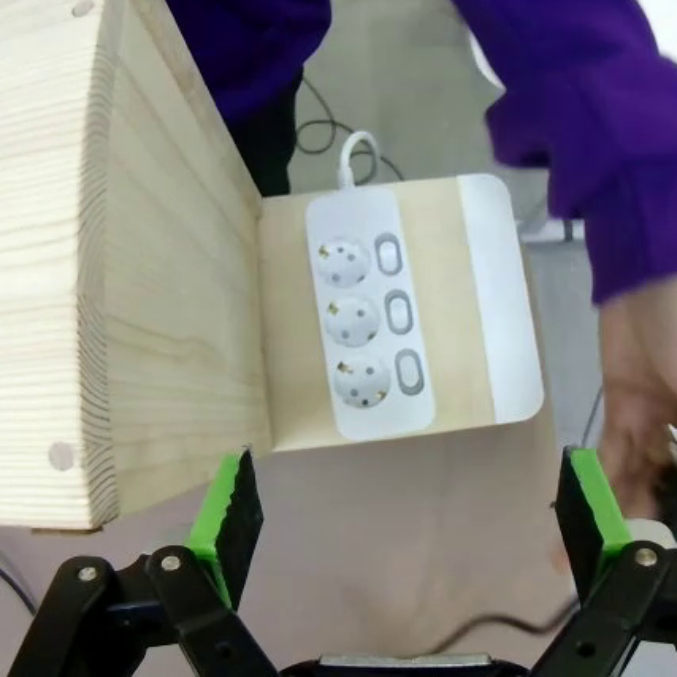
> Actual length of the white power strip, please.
about 17.8 cm
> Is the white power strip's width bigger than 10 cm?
no
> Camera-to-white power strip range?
about 39.4 cm
